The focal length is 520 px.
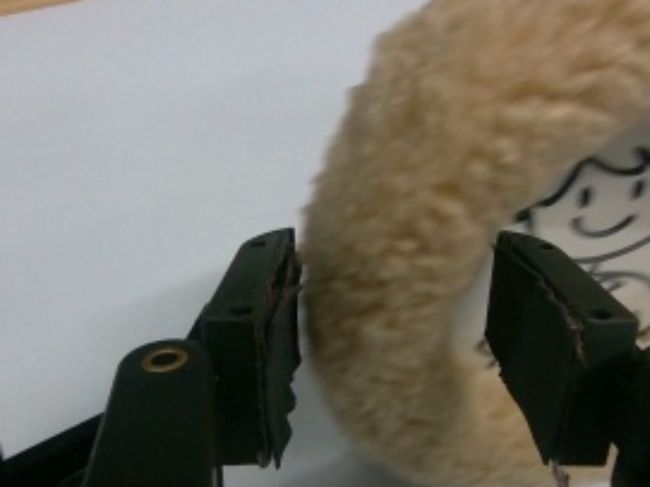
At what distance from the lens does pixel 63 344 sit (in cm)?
16.1

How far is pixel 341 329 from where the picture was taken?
0.095m

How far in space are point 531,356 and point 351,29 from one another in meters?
0.235

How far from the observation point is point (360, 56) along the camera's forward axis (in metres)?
0.263

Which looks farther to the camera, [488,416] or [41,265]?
[41,265]

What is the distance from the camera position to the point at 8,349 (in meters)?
0.159

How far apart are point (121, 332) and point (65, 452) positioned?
0.331 ft

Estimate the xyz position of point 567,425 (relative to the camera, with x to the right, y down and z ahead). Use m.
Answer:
(0.036, 0.027, 0.075)

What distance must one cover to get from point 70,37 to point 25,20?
3.2 centimetres

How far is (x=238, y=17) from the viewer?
0.284 meters

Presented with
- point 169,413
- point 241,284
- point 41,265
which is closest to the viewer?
point 169,413

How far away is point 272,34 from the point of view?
0.274 m

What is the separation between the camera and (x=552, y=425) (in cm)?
7.8

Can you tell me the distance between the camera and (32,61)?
0.254m

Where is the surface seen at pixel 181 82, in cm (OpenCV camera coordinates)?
(-6.6, -7.4, 24.5)

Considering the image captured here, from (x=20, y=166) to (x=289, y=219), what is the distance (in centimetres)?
10.8

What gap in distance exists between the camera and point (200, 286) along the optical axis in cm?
17.4

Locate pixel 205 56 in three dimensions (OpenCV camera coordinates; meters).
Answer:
(-0.058, -0.092, 0.260)

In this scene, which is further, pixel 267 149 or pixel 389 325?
pixel 267 149

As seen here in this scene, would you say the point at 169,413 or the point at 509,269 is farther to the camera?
the point at 509,269

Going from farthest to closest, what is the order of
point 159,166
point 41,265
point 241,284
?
point 159,166
point 41,265
point 241,284

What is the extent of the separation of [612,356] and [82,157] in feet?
0.667

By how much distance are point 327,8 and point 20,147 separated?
0.173 meters
